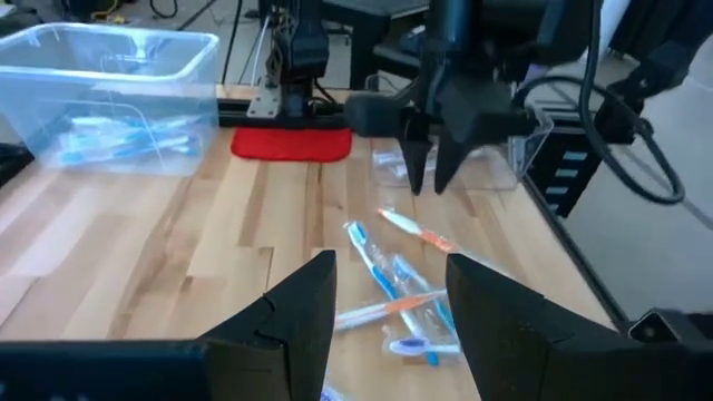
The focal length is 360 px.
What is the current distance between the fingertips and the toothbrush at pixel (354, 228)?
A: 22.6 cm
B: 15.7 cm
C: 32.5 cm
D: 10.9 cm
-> C
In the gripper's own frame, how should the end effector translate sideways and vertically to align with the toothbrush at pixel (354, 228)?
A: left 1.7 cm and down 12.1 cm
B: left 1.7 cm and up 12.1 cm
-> A
